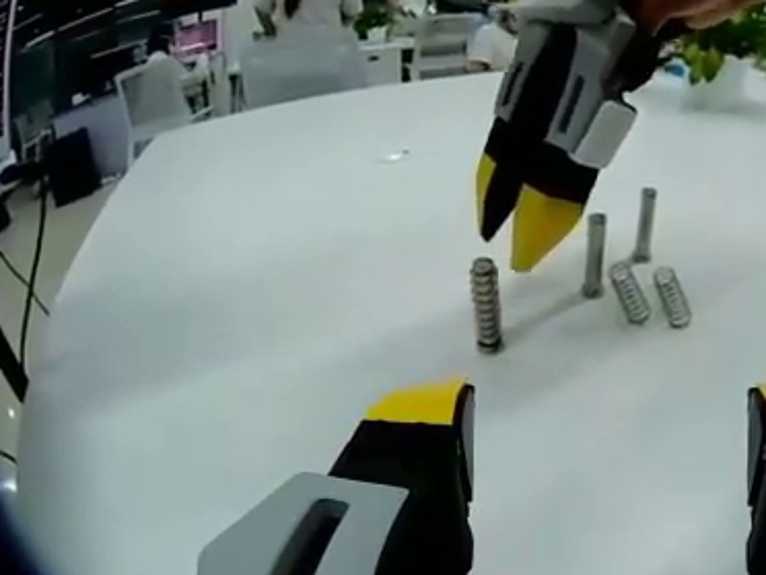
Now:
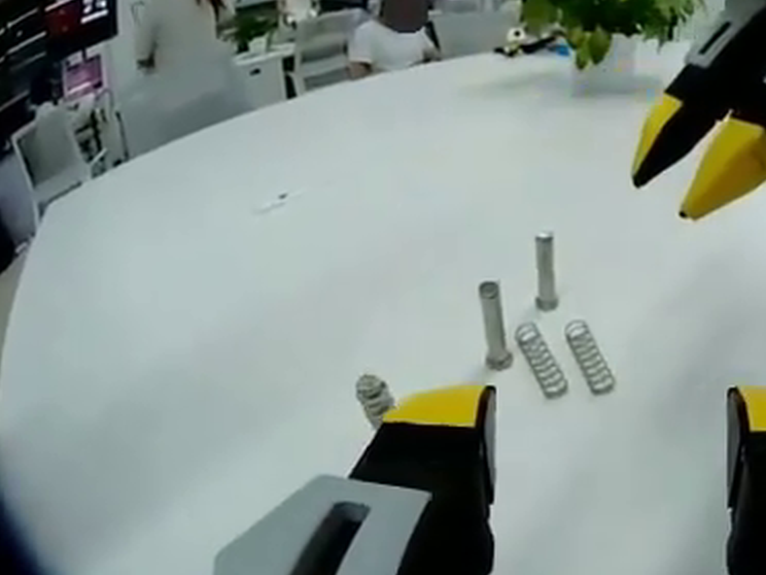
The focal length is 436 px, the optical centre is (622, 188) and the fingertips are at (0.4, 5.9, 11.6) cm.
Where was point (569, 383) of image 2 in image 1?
[651, 316]
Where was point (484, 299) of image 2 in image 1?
[593, 227]
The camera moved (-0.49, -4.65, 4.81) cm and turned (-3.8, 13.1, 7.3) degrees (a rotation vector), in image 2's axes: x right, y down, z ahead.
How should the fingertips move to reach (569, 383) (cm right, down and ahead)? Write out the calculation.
Match in image 1: (651, 316)
Lens distortion: too large to triangulate
Estimated depth ≈ 23.6 cm
Right of the camera ≈ -3.1 cm
Down from the camera ≈ 11.4 cm
From the fingertips = (right, down, depth) − fingertips = (-3.1, 11.4, 23.6) − (0.4, 5.9, 11.6) = (-3.5, 5.5, 12.0) cm
If I closed now, would that point be between the fingertips? no
